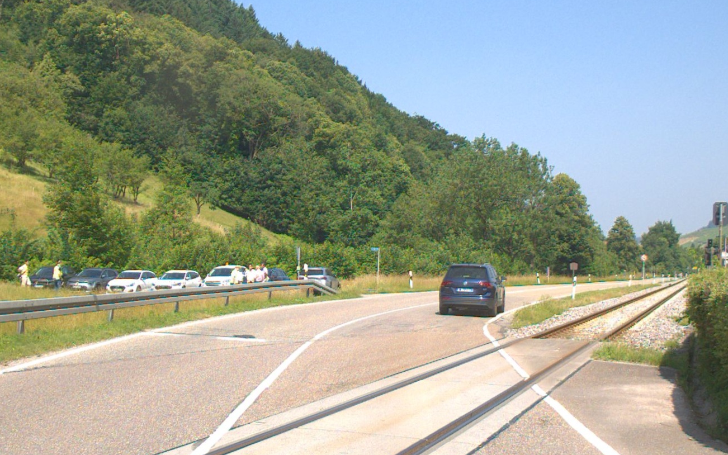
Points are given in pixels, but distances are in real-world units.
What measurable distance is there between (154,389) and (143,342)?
16.6 ft

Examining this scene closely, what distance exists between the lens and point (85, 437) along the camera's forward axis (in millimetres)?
7333

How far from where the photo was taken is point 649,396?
10545 millimetres

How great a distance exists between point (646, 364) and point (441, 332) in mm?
5813

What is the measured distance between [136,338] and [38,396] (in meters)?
6.20

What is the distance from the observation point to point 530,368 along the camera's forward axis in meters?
12.9

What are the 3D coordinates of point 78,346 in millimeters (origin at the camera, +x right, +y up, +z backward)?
(-4406, -1755, -13763)

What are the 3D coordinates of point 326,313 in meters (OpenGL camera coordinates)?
(-1.03, -2.27, -24.73)

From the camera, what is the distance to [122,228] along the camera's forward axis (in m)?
64.3

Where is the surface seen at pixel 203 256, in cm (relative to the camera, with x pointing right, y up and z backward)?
(-1237, -211, -6899)

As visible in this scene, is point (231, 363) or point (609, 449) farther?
point (231, 363)

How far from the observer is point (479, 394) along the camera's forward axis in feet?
33.5

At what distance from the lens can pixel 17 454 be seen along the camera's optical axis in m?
6.72

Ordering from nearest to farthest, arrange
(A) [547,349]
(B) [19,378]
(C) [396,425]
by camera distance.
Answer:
(C) [396,425], (B) [19,378], (A) [547,349]

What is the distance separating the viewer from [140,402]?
907cm

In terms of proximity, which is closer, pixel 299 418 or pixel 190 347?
pixel 299 418

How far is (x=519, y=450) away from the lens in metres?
7.27

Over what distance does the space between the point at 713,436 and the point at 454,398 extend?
113 inches

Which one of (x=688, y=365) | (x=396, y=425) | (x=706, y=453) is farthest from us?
(x=688, y=365)

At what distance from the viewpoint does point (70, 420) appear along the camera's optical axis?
26.4 feet

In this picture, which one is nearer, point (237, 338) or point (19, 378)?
point (19, 378)

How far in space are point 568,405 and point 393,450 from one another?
3187 millimetres

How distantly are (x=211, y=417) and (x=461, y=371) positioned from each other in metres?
4.70
